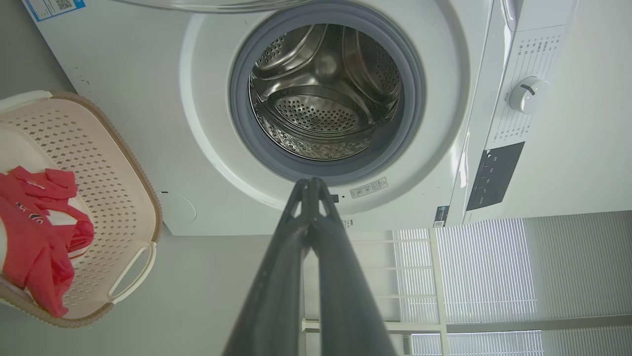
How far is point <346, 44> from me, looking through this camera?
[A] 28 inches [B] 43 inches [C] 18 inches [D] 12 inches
[A]

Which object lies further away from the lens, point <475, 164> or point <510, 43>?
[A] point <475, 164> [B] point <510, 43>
[A]

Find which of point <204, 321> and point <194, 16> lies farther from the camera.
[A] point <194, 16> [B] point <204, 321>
[B]

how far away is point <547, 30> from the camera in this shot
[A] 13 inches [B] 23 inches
[A]

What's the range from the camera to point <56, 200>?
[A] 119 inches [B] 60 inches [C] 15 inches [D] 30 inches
[C]

